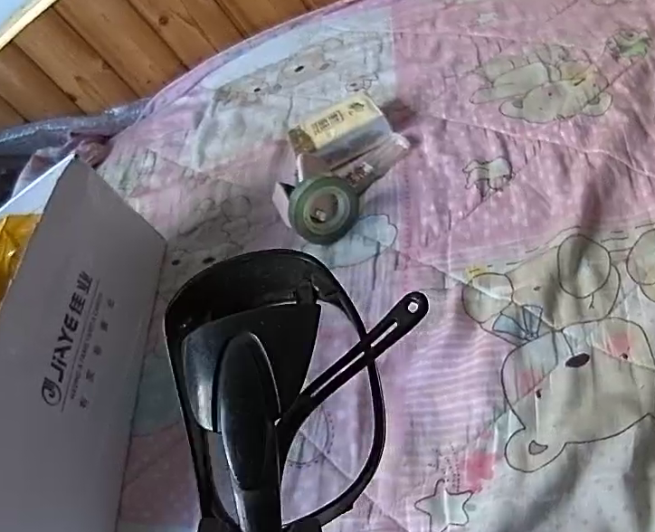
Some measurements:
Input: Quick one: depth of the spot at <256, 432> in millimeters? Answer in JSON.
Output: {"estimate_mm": 113}
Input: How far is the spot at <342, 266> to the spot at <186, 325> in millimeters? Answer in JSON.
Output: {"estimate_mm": 231}
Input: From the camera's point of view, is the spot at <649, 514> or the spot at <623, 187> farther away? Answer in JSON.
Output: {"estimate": "spot at <623, 187>"}
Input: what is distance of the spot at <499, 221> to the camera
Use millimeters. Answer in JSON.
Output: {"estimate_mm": 326}
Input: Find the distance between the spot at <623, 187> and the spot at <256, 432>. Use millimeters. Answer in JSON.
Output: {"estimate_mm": 280}
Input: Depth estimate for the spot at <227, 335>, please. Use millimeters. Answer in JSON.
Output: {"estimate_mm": 125}
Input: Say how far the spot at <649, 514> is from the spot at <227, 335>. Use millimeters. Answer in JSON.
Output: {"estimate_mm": 186}
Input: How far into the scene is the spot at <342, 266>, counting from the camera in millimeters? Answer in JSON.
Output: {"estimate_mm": 363}
